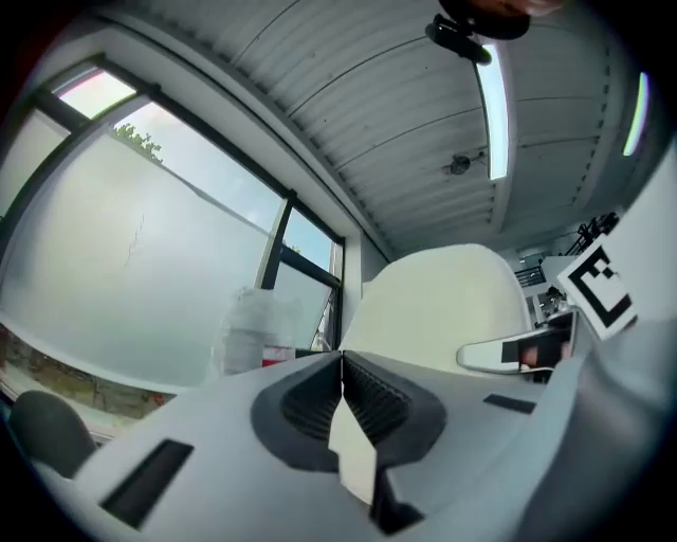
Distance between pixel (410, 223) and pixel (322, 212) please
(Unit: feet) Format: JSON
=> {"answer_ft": 4.4}
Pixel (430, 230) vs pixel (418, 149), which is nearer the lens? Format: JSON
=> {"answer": "pixel (418, 149)"}
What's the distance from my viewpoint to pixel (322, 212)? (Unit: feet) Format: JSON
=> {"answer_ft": 5.8}
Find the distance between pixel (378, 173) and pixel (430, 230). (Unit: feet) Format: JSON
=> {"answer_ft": 4.3}
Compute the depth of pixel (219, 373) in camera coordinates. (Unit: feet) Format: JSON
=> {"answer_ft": 1.1}
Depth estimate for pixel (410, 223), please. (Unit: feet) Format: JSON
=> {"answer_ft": 7.2}
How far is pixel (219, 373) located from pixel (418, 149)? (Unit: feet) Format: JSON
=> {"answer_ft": 6.8}
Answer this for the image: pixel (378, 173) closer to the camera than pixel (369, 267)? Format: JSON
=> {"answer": true}
